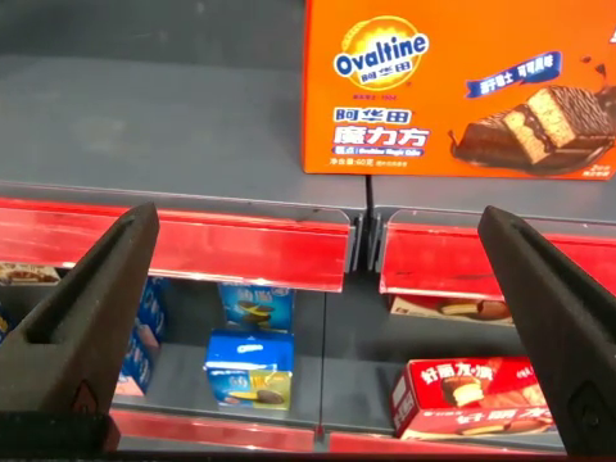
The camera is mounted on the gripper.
(1) Which has the larger depth value, the point at (424, 444) or the point at (546, 71)?
Solution: the point at (424, 444)
(2) distance camera the point at (539, 271)
Solution: 97 mm
(3) Estimate depth: the point at (243, 166).
Solution: 244 mm
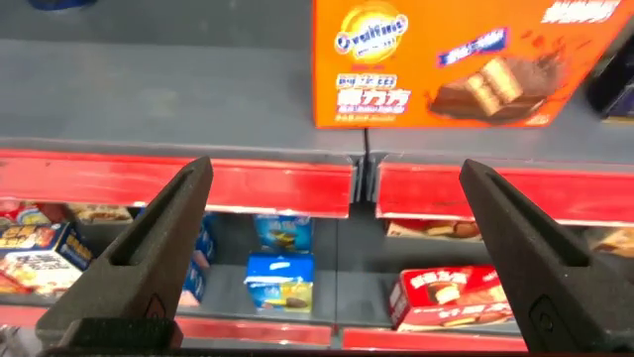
(4) Which has the larger depth value, the point at (246, 160) or the point at (417, 261)?
Solution: the point at (417, 261)
(5) distance camera the point at (489, 128)
Solution: 243 mm
(6) Estimate depth: the point at (144, 128).
Solution: 244 mm
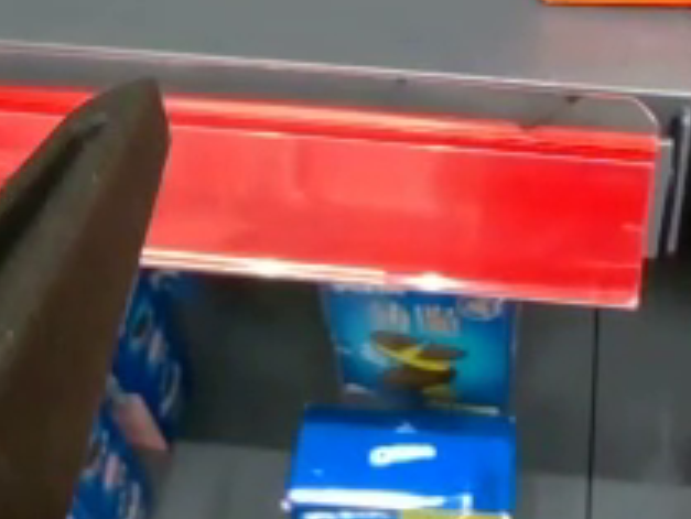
(7) Which has the larger depth value, the point at (520, 272) or the point at (104, 153)?
Solution: the point at (520, 272)
(8) distance camera the point at (47, 61)
Solution: 242 mm
(9) Estimate depth: the point at (213, 510).
Solution: 605 mm
